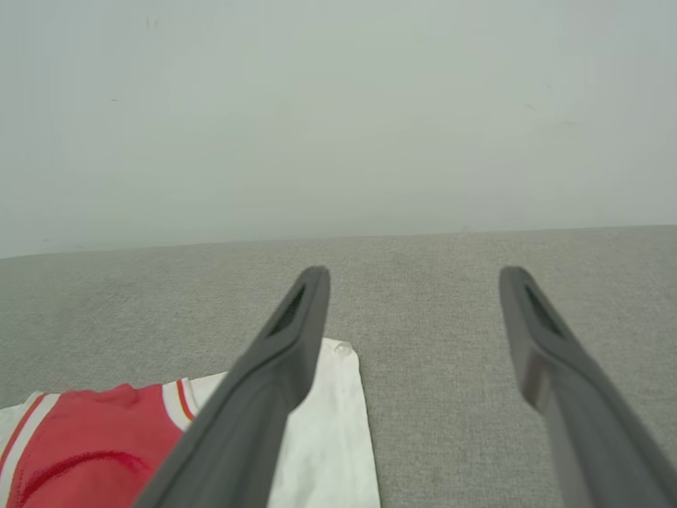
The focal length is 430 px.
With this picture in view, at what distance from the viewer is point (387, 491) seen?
237 millimetres

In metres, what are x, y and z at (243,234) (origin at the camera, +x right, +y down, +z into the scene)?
(-0.158, -0.034, 0.759)

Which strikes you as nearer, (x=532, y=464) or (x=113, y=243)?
(x=532, y=464)

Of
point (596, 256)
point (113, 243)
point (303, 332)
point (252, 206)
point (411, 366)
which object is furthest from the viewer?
point (113, 243)

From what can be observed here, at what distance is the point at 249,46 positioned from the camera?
0.60 m

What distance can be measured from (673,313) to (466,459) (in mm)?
216

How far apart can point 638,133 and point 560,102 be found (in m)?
0.12

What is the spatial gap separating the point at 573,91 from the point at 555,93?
2.3cm

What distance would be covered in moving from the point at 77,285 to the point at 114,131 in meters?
0.30

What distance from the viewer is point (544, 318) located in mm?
85

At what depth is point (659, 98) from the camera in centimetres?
50.3

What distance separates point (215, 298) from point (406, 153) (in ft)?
1.13

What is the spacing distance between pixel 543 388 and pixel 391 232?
0.62m

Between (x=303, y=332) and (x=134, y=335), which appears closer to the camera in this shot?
(x=303, y=332)

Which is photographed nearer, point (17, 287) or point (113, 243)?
point (17, 287)

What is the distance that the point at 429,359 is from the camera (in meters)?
0.31

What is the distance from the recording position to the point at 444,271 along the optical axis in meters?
0.41

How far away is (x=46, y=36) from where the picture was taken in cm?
66.8

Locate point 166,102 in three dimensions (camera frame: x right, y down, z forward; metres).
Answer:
(-0.250, -0.223, 0.673)

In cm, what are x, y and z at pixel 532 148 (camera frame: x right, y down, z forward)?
(27.6, -15.2, 57.5)

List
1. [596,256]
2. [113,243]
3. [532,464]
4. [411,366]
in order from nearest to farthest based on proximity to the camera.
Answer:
[532,464] → [411,366] → [596,256] → [113,243]

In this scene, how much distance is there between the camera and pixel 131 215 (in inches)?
31.24

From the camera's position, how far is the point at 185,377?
33.4 cm
